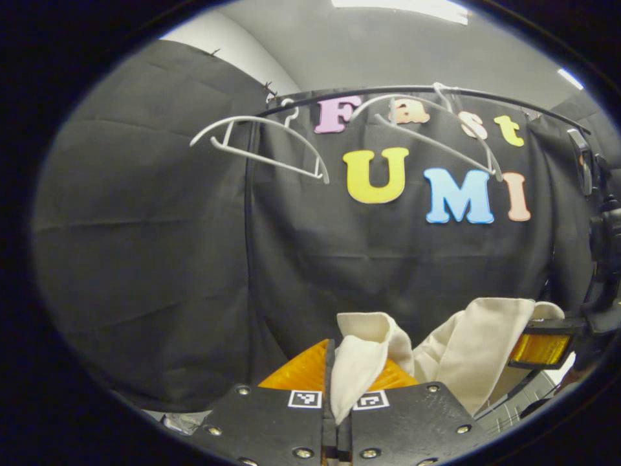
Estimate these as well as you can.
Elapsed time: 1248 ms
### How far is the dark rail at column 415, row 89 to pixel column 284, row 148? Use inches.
35.5 inches

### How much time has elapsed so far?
1248 ms

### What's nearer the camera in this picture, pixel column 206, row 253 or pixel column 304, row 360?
Pixel column 304, row 360

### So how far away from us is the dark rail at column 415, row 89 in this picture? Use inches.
11.3 inches

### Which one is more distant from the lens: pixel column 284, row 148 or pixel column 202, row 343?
Pixel column 284, row 148

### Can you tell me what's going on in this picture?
A gripper is holding a piece of pale cloth in front of a black curtain, with hangers on a rail and colorful letters behind them.

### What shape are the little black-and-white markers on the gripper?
They look roughly square.

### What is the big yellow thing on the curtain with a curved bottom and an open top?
A letter U

